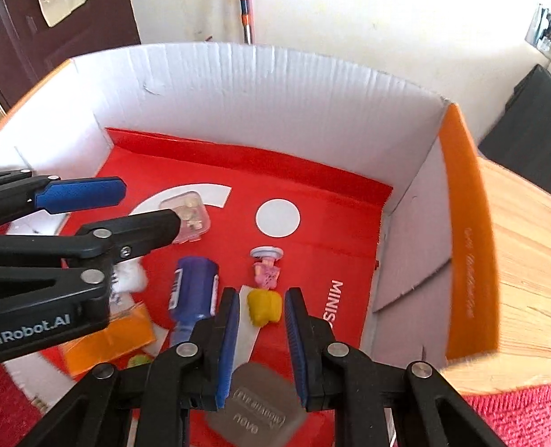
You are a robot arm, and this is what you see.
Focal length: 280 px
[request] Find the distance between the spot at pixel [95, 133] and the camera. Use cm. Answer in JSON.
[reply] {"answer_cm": 24.7}
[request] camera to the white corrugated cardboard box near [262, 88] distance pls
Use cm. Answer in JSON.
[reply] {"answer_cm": 21.8}
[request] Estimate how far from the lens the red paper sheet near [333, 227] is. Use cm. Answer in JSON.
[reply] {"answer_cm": 24.0}
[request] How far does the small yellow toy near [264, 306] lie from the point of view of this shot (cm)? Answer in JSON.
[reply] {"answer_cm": 18.7}
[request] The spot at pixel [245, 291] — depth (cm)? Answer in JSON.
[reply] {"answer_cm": 20.4}
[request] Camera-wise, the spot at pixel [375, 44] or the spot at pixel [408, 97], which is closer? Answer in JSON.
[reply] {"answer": "spot at pixel [408, 97]"}
